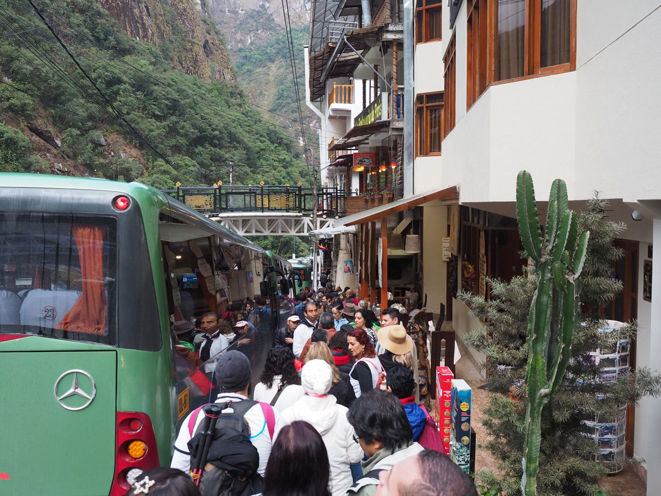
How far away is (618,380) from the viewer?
4031 mm

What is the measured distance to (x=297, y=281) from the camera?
127ft

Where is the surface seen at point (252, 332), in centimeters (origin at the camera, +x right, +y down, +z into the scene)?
(-129, 139, 902)

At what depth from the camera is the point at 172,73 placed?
173 feet

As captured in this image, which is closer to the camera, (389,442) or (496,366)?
(389,442)

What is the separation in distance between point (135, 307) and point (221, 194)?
83.1 ft

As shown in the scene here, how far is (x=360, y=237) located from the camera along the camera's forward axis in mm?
21891

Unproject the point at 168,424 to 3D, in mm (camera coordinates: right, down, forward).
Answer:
(-1271, 1388, 4316)

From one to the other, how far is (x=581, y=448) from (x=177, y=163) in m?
44.8

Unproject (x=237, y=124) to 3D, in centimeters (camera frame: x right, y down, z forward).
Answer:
(-984, -1304, 5788)

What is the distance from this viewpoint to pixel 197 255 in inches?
239

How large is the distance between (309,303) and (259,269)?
4792mm

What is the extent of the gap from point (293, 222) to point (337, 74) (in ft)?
27.0

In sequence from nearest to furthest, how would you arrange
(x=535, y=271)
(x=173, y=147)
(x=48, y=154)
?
(x=535, y=271)
(x=48, y=154)
(x=173, y=147)

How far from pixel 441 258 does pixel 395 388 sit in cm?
1319

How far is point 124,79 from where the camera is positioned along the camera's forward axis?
4359 cm

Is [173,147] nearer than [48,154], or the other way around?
[48,154]

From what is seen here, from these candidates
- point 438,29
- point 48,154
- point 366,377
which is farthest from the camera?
point 48,154

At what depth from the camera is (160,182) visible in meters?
41.6

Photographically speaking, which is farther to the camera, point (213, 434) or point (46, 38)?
point (46, 38)

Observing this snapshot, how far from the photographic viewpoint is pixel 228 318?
7391 millimetres

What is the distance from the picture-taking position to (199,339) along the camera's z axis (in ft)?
18.7

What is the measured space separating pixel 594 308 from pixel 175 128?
47.3 meters
